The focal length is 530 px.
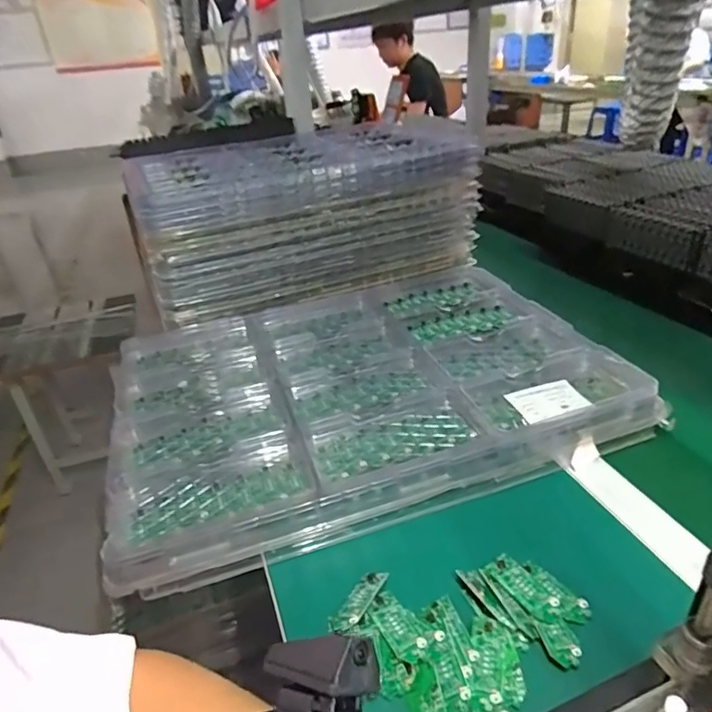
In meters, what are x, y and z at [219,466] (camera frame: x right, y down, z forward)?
(-0.135, 0.109, 0.525)

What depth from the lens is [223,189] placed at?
0.764m

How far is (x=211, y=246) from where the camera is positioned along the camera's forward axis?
776mm

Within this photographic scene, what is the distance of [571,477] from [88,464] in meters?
1.536

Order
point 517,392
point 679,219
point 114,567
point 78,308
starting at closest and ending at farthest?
point 114,567 → point 517,392 → point 679,219 → point 78,308

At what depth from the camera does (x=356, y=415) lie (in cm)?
56.9

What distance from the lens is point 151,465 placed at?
53.3 cm

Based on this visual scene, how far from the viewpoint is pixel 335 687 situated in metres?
0.269

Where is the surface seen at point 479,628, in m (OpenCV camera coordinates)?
(0.088, 0.194, 0.379)

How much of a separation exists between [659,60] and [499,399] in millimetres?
685

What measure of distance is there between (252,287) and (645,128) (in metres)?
0.766

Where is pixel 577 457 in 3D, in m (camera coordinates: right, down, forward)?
(0.218, 0.100, 0.525)

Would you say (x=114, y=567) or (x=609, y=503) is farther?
(x=609, y=503)

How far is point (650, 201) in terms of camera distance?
0.927 m

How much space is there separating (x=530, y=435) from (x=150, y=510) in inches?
14.29

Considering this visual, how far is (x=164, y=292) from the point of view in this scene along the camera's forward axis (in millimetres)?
786

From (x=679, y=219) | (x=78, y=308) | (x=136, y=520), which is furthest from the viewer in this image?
(x=78, y=308)

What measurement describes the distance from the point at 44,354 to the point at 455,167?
1.197 meters

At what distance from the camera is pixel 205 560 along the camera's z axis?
440mm

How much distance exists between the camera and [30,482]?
5.730ft

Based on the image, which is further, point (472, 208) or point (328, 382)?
point (472, 208)

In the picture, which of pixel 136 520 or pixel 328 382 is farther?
pixel 328 382

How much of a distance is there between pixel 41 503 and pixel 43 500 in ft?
0.122
